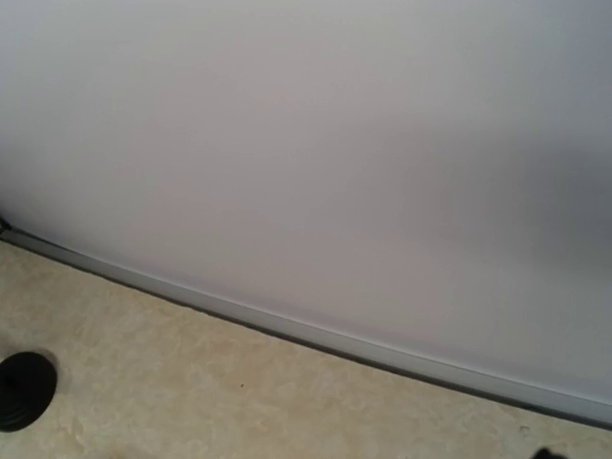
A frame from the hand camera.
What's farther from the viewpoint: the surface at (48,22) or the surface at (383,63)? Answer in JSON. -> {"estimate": "surface at (48,22)"}
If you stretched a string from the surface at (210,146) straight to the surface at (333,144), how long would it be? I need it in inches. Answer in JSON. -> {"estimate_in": 5.0}
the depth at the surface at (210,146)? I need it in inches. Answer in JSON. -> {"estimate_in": 17.9}
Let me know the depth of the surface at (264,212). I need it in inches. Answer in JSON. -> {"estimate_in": 19.3}
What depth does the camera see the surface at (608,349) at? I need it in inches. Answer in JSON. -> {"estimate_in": 16.3}
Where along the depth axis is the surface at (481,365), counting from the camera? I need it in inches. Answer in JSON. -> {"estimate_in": 20.4}
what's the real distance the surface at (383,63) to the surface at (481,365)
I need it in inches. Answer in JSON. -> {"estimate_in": 13.8}
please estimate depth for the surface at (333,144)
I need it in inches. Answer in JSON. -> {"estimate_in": 15.3}
